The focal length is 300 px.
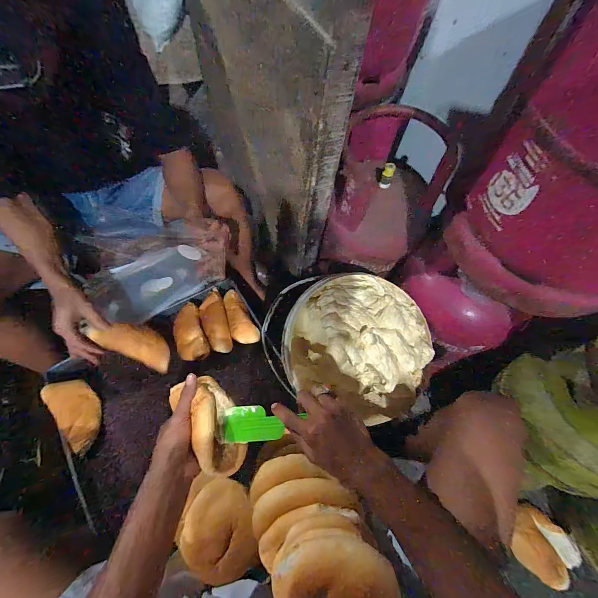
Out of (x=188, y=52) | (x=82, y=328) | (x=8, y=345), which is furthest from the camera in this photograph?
(x=188, y=52)

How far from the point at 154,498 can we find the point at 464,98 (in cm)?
96.0

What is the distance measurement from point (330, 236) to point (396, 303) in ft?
0.991

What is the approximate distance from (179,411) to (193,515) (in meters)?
0.216

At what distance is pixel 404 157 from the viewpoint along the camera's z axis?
0.940 metres

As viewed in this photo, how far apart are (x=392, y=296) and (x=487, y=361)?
24.1 cm

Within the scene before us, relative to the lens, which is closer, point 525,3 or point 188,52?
point 525,3

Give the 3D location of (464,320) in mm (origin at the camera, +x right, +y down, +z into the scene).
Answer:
(360, 46, 640)

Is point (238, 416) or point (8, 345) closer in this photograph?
point (238, 416)

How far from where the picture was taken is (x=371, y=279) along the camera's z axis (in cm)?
61.9

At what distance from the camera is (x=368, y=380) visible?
1.850 feet

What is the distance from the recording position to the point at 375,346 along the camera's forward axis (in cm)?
52.2

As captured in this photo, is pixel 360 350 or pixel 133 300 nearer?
pixel 360 350

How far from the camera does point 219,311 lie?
2.298 ft

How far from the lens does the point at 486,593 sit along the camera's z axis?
1.148 feet

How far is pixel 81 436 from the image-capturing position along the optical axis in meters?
0.590

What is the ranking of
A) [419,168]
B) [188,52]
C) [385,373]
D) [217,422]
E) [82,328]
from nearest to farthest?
1. [217,422]
2. [385,373]
3. [82,328]
4. [419,168]
5. [188,52]

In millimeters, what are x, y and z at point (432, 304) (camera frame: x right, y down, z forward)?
(318, 13, 704)

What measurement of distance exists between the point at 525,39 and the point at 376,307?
0.573 metres

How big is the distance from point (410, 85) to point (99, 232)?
917 millimetres

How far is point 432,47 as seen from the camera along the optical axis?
708 mm

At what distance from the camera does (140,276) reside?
0.745 meters

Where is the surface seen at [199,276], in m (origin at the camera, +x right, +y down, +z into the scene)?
(-0.263, -0.060, 0.783)
